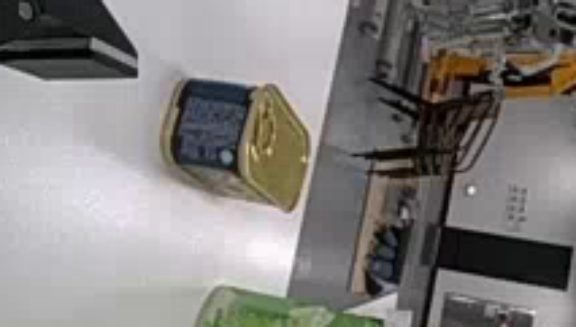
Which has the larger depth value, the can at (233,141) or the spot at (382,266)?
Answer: the spot at (382,266)
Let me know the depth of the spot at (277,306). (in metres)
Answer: roughly 0.392 m
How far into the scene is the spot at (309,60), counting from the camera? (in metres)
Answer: roughly 0.526 m
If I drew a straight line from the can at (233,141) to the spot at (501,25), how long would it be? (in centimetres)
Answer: roughly 386.9 cm
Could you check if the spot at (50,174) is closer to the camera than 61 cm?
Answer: yes
